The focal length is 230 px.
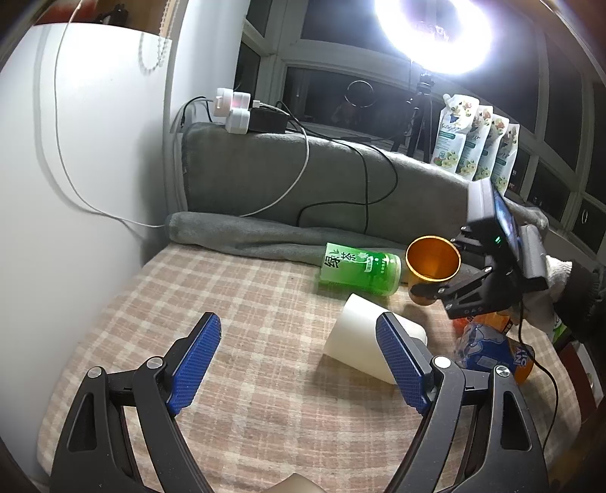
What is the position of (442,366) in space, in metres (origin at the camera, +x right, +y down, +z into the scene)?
(0.053, 0.042, 0.067)

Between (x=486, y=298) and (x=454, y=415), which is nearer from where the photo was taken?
(x=454, y=415)

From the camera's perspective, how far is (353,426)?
17.1cm

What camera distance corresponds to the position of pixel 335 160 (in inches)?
13.43

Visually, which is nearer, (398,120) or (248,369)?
(248,369)

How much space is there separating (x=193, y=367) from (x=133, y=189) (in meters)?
0.37

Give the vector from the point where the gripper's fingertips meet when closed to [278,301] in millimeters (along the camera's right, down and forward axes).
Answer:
(-26, 30, 176)

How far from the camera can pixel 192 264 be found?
34.1 centimetres

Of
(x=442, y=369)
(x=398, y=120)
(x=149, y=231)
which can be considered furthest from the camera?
(x=398, y=120)

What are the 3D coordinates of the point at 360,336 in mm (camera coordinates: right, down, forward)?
(57, 78, 201)

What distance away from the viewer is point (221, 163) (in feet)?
1.19

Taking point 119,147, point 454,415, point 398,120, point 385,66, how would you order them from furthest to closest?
point 398,120, point 385,66, point 119,147, point 454,415

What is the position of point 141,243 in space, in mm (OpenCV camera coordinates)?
(-293, -17, 365)

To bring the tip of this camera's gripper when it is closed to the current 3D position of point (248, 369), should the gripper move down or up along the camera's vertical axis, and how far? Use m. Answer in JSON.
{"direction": "down", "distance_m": 0.085}

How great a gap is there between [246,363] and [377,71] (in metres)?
1.17

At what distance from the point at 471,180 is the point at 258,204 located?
52.3cm

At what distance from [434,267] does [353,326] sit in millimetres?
166

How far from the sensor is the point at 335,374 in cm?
22.3

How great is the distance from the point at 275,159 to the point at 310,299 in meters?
0.22

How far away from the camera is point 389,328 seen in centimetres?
9.8

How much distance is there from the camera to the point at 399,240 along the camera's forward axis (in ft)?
1.29

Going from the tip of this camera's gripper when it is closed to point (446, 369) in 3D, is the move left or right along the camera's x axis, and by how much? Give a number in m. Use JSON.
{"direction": "right", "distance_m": 0.054}

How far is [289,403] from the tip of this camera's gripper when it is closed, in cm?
12.3

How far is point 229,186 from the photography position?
1.264ft

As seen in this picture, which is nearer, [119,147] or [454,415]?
[454,415]

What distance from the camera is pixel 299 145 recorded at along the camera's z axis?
33.8 cm

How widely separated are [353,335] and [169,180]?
41.7 centimetres
